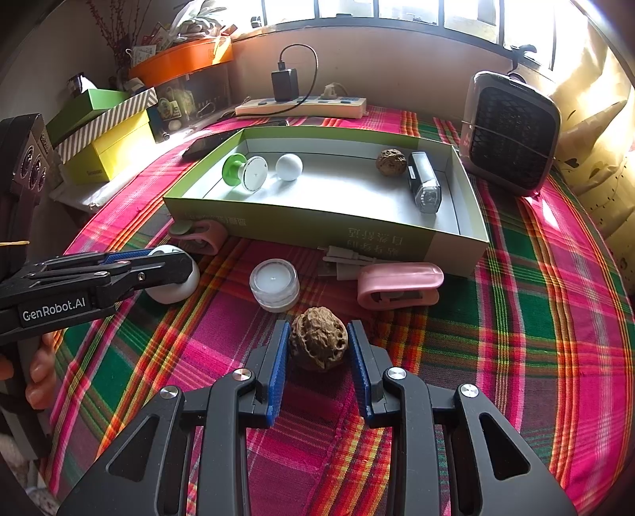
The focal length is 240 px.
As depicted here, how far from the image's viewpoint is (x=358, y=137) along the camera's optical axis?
0.23 m

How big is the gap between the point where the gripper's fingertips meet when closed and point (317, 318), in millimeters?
26

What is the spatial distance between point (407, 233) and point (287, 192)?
122 millimetres

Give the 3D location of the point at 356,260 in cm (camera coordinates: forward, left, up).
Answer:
(14.6, -2.5, 0.3)

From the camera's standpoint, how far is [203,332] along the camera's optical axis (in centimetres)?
13.2

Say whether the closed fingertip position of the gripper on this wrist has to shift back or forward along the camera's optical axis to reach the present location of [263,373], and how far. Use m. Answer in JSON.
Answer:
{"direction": "back", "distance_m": 0.050}

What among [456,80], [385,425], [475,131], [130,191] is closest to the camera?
[385,425]

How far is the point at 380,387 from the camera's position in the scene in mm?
72

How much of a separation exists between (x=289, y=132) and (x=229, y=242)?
151mm

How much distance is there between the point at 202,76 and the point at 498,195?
0.63 metres

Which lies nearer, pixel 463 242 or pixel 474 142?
pixel 463 242

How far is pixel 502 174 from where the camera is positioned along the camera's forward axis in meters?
0.20

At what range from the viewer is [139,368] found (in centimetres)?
11.5

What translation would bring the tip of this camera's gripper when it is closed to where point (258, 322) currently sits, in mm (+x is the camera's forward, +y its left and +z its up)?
(6, 34, 4)

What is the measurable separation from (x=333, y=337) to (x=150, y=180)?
0.34 m

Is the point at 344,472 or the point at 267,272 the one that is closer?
the point at 344,472

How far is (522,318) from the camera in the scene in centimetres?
11.9

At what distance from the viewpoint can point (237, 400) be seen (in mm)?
65

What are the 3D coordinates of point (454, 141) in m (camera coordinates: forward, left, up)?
(0.303, -0.218, 0.196)

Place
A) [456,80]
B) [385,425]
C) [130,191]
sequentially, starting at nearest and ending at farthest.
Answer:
[385,425] → [130,191] → [456,80]

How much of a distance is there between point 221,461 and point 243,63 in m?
0.74

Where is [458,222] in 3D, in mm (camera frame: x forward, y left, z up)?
(175, -117, 36)

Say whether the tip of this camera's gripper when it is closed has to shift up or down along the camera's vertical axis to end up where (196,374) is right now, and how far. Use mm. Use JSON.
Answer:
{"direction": "down", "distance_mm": 24}

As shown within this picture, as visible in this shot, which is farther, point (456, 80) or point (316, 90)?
point (316, 90)

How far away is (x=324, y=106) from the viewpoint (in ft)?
1.17

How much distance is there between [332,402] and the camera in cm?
10.5

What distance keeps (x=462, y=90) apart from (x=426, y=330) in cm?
52.4
